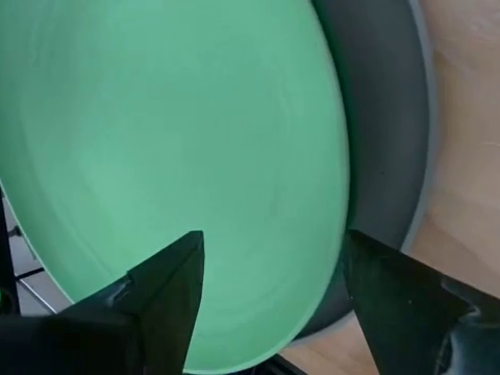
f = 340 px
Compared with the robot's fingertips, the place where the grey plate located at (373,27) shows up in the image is higher.
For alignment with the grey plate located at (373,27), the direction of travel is right.
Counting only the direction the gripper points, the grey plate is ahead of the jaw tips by 2 inches.
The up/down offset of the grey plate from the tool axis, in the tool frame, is 3 inches up.
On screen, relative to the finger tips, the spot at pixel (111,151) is higher.
